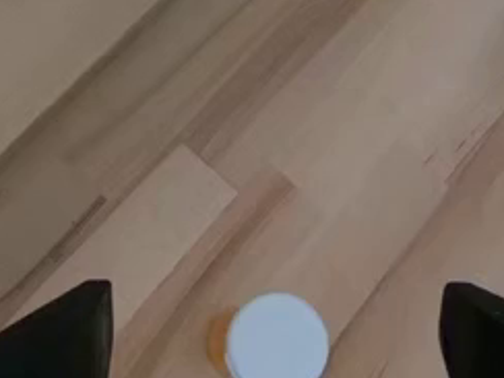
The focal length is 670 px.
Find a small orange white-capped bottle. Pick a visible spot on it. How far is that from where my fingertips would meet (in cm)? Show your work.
Where the fingertips would meet: at (289, 319), depth ≈ 11.0 cm
Small orange white-capped bottle: at (279, 348), depth ≈ 29.0 cm
Ahead = object depth - fingertip depth = 29.0 - 11.0 = 18.0 cm
Right of the fingertips ≈ 1.2 cm
Down from the fingertips ≈ 4.4 cm
Total distance = √(ahead² + right² + down²) = √(18.0² + 1.2² + 4.4²) = 18.6 cm
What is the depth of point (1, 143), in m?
0.300
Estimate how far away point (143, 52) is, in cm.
37.1
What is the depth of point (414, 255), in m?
0.386
